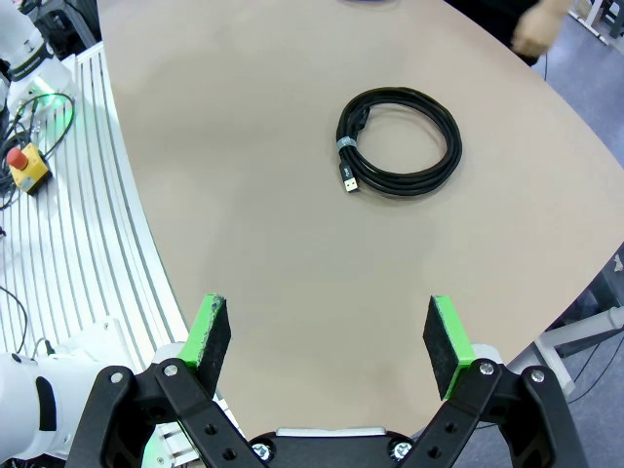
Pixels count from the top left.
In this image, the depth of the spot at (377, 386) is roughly 29.7 cm.
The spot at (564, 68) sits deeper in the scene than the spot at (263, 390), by 137.0 cm.
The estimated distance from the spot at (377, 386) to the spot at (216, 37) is 54.7 cm.
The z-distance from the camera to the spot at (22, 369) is 25.7 cm.
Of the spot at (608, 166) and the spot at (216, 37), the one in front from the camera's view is the spot at (608, 166).
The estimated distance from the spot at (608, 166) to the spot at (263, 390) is 53.4 cm.
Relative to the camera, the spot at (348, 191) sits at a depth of 36.7 cm.
